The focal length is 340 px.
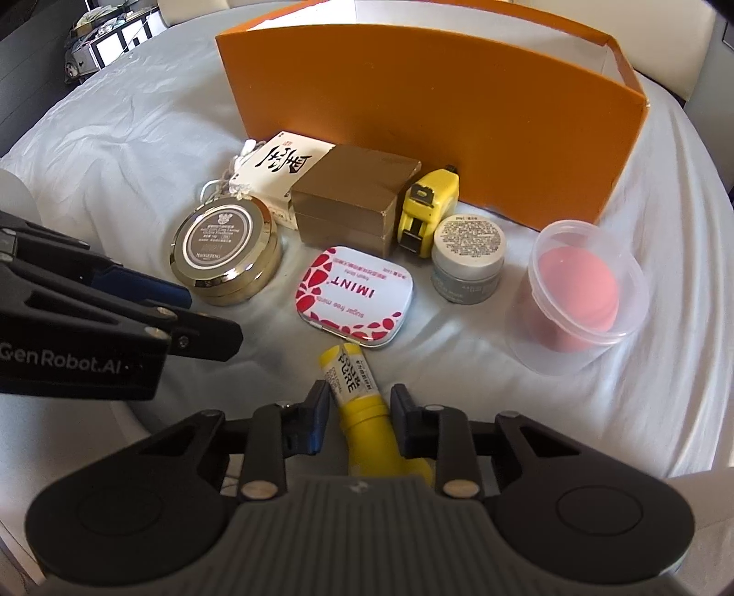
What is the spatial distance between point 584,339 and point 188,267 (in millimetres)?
208

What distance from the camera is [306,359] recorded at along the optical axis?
174 millimetres

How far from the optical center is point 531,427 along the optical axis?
7.9cm

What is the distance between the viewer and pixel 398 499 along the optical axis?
0.176ft

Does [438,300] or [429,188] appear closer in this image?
[429,188]

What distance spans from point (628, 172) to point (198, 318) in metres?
0.35

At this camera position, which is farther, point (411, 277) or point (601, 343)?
point (411, 277)

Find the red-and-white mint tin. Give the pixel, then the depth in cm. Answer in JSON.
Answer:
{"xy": [356, 294], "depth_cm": 17.1}

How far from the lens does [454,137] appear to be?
0.18m

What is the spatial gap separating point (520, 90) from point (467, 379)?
147 millimetres

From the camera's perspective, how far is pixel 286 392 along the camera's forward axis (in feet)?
0.55

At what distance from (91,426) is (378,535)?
0.21 metres

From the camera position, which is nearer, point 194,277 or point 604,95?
point 604,95

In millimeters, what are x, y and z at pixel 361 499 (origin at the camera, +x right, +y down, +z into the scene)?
(0, 33, 54)

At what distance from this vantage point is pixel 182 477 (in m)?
0.06

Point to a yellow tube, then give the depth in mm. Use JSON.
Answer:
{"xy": [367, 422], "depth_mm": 124}

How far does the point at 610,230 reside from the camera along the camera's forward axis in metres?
0.20

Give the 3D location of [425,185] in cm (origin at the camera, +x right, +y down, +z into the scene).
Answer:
(3.0, -6.0, 15.4)

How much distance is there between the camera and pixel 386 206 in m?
0.16
